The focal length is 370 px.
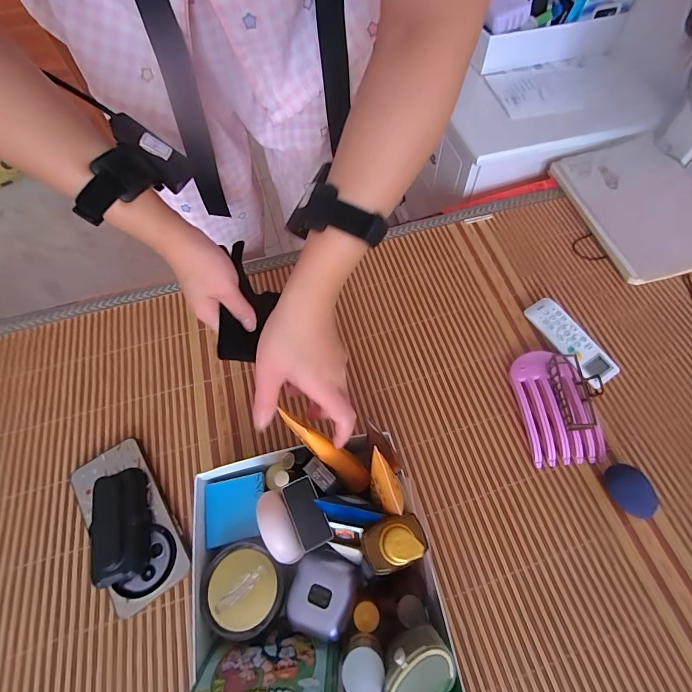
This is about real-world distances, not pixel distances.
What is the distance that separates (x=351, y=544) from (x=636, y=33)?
0.968 meters

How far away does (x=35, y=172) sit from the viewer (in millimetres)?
270

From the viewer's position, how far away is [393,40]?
0.224 meters

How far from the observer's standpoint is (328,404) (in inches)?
12.09

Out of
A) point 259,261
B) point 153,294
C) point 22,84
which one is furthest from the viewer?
point 153,294

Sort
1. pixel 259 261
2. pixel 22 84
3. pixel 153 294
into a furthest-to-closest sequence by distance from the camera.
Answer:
pixel 153 294 → pixel 259 261 → pixel 22 84

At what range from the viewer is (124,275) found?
1059 mm

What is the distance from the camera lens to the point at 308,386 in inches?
11.92

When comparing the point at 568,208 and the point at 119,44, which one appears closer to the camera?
the point at 119,44

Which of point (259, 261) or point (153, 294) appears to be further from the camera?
point (153, 294)

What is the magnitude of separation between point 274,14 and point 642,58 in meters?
0.708

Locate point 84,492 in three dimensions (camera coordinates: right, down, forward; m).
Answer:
(-0.296, 0.165, 0.432)

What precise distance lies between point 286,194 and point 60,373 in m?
0.438

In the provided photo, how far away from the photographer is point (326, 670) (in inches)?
12.08

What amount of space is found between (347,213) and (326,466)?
228 millimetres

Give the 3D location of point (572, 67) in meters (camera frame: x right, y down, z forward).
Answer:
(0.426, -0.522, 0.664)

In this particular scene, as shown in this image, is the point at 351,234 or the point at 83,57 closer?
the point at 351,234

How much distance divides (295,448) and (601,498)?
34.8 centimetres

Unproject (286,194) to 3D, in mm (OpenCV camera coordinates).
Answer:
(-84, -217, 523)

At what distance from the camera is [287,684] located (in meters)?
0.294

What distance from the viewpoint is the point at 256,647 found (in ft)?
1.088

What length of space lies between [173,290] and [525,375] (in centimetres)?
52.0

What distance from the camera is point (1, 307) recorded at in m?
1.505
